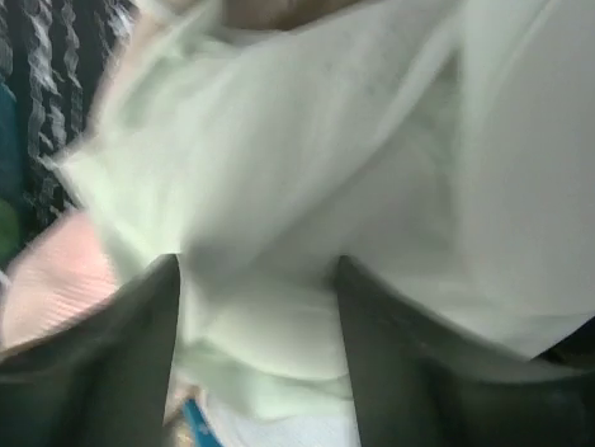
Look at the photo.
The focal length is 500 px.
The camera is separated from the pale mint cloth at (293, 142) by 15.6 centimetres.
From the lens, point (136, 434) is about 8.8 centimetres away.
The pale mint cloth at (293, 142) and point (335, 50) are 3.3 centimetres apart.
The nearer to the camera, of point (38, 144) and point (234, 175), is point (234, 175).
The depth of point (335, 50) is 15.9 centimetres.
